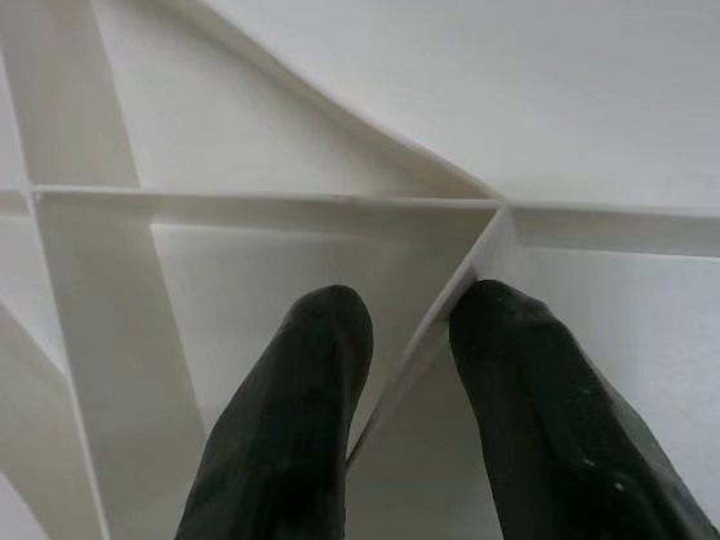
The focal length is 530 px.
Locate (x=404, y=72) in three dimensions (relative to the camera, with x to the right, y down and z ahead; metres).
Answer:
(0.010, -0.044, 0.116)

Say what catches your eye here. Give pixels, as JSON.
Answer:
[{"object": "thin upright rib", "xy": [432, 333]}]

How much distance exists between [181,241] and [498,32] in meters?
0.09

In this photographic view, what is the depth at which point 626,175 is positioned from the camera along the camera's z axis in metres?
0.10

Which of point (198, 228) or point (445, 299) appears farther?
point (198, 228)

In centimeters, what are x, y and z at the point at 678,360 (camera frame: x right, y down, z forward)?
(6.0, 1.7, 9.7)

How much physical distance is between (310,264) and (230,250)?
0.02 meters

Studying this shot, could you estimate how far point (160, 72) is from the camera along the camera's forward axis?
14.3cm

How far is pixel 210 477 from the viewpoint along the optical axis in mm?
60

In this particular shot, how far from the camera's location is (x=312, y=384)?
6.7 cm

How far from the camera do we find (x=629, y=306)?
0.10 meters

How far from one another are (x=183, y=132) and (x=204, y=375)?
6.3cm

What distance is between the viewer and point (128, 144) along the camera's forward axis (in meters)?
0.15

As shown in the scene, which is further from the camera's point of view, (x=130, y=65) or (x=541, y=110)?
(x=130, y=65)

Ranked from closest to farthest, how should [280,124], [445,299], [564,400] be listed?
[564,400] → [445,299] → [280,124]

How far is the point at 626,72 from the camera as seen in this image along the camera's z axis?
0.343 ft

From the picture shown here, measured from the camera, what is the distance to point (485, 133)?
10.8cm
